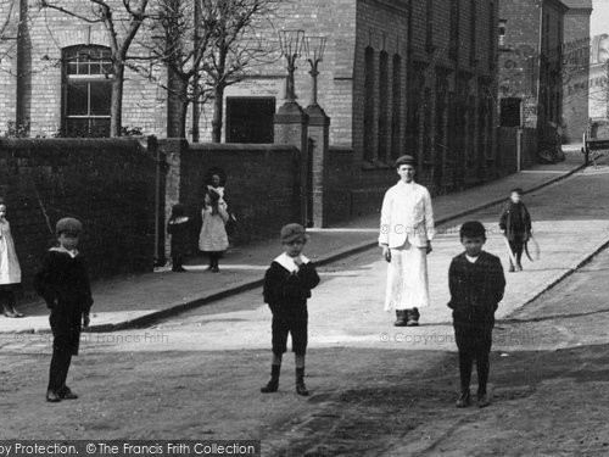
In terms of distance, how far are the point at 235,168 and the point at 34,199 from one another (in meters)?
8.32

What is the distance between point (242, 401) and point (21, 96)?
79.5ft

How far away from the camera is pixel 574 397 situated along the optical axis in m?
10.5

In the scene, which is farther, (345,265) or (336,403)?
(345,265)

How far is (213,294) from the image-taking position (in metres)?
18.6

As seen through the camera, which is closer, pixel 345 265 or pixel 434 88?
pixel 345 265

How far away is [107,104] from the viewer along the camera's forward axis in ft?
107

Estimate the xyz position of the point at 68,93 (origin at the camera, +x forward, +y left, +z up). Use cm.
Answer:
(3315, 565, 324)

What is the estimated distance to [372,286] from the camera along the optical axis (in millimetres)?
20039

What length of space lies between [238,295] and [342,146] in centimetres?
1420

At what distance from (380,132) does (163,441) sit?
28.0 metres

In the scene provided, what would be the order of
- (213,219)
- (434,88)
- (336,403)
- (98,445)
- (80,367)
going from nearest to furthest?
(98,445)
(336,403)
(80,367)
(213,219)
(434,88)

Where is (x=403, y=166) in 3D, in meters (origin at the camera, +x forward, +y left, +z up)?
(15.18, -1.09, 0.68)

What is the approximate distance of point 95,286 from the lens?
1959 centimetres

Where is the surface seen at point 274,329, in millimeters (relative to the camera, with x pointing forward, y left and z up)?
(10991, 237, -803)

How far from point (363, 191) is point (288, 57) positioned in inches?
236

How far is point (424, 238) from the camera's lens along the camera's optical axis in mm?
15596

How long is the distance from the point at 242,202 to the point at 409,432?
678 inches

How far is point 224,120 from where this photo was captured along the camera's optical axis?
33.5 metres

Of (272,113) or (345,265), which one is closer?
(345,265)

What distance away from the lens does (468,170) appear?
4673cm

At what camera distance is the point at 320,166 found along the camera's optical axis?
30.6 metres

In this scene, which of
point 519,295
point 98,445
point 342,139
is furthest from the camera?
point 342,139
